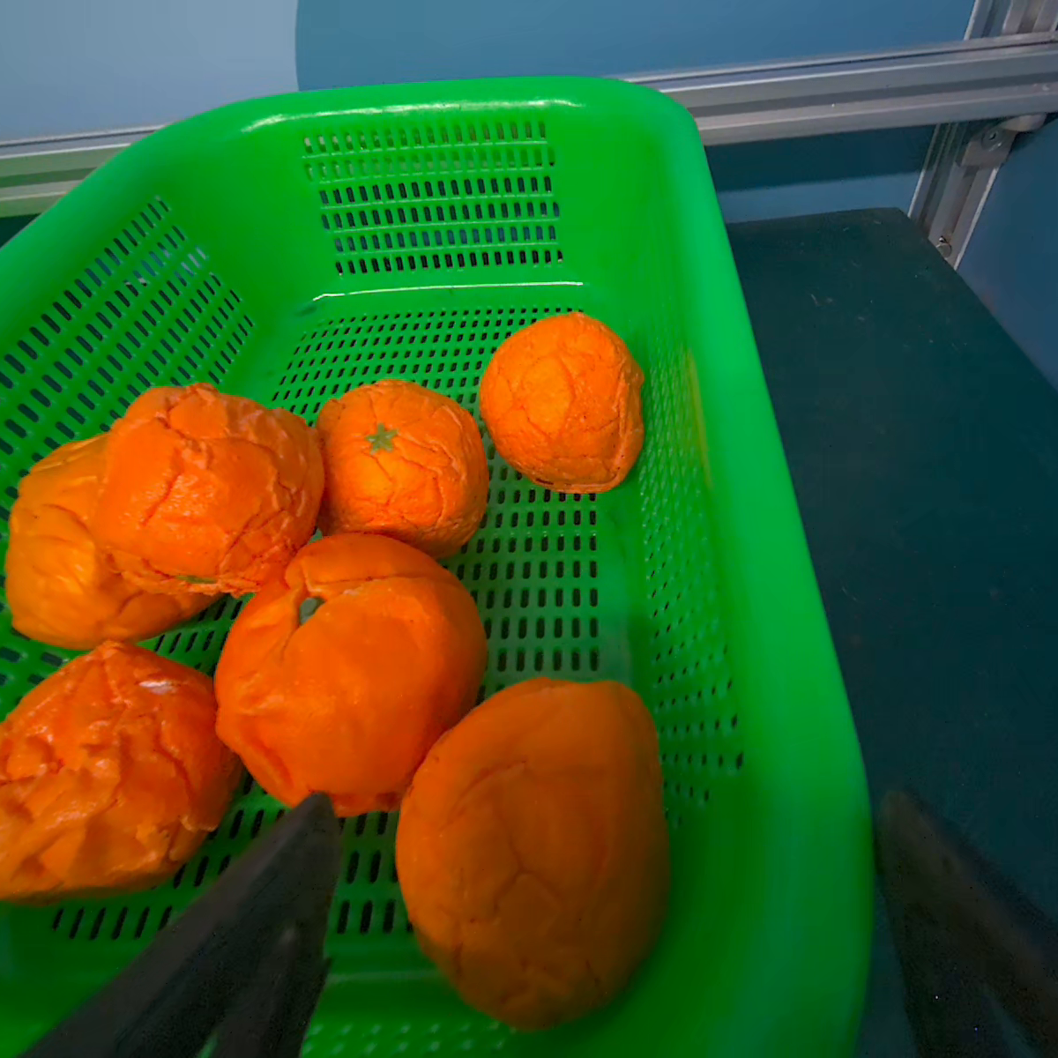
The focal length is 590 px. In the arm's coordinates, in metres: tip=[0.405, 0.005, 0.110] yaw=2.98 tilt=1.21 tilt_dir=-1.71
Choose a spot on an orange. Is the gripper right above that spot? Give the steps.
Orange: at (532, 850)
Where the gripper would land: (604, 884)
Offset right in the image ≈ -0.015 m
Offset up in the image ≈ 0.005 m
Image right, in the arm's axes = (cos(yaw), sin(yaw)) = (cos(2.98), sin(2.98)) = (-0.987, 0.161)
Image up, in the arm's axes = (-sin(yaw), cos(yaw)) = (-0.161, -0.987)
Move = offset right × image right + offset up × image up = -0.015 × (-0.987, 0.161) + 0.005 × (-0.161, -0.987) = (0.014, -0.007) m
New position = tip + move = (0.405, 0.005) + (0.014, -0.007) = (0.419, -0.002) m
Length of the move = √(0.014² + (-0.007)²) = 0.016 m
Lined up (within 0.02 m)? 0.016 < 0.02, so yes
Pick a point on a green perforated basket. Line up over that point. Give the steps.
Green perforated basket: at (314, 244)
Where the gripper would land: (604, 884)
Offset right in the image ≈ -0.157 m
Offset up in the image ≈ 0.278 m
Image right, in the arm's axes = (cos(yaw), sin(yaw)) = (cos(2.98), sin(2.98)) = (-0.987, 0.161)
Image up, in the arm's axes = (-sin(yaw), cos(yaw)) = (-0.161, -0.987)
Move = offset right × image right + offset up × image up = -0.157 × (-0.987, 0.161) + 0.278 × (-0.161, -0.987) = (0.110, -0.300) m
New position = tip + move = (0.405, 0.005) + (0.110, -0.300) = (0.515, -0.295) m
Length of the move = √(0.110² + (-0.300)²) = 0.320 m
Already lined up (within 0.02 m)? 0.320 ≥ 0.02, so no
